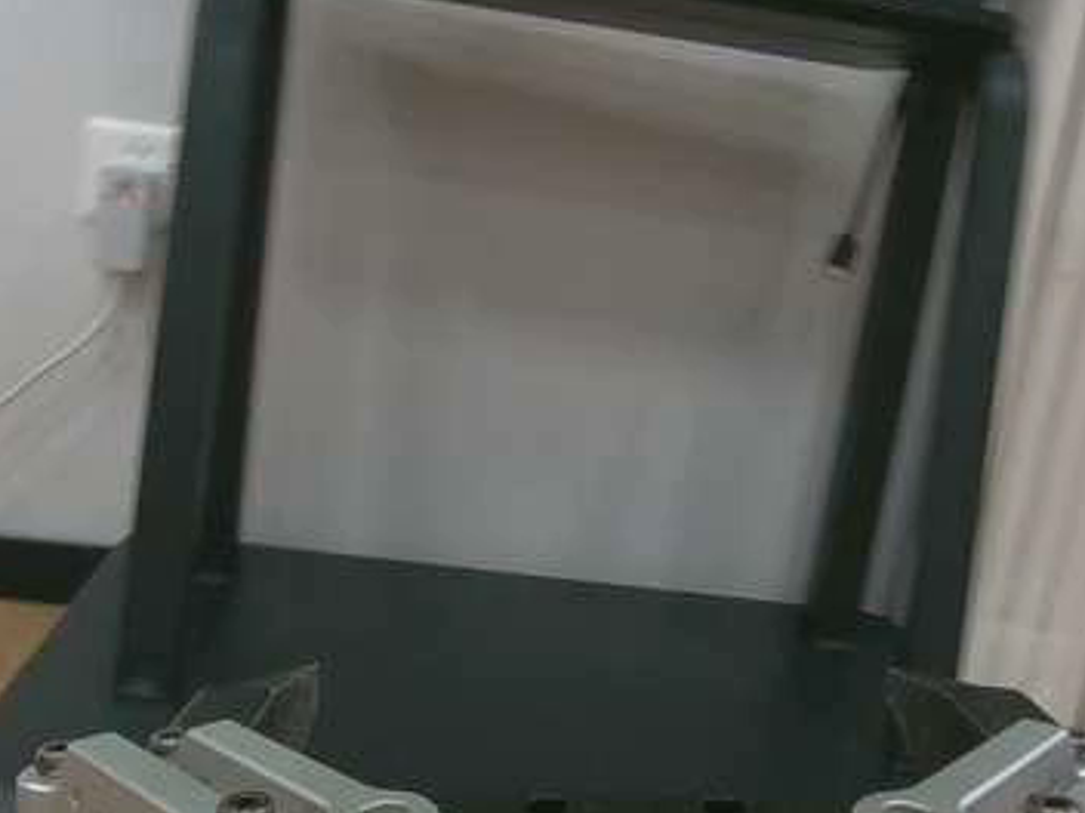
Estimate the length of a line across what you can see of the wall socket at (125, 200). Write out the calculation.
True size ≈ 12.5 cm
Edge pixels: (120, 272), (132, 122)
Size in pixels = √((132 − 120)² + (272 − 122)²) = 150 px
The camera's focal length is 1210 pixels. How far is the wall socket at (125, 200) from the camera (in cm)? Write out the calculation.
Distance = focal length × true size ÷ size in pixels = 1210 × 12.5 ÷ 150 = 100.8 cm
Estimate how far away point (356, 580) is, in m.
1.017
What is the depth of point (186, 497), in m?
0.769
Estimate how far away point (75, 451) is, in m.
1.058
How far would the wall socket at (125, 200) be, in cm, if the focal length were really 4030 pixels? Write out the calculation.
Distance = focal length × true size ÷ size in pixels = 4030 × 12.5 ÷ 150 = 335.8 cm
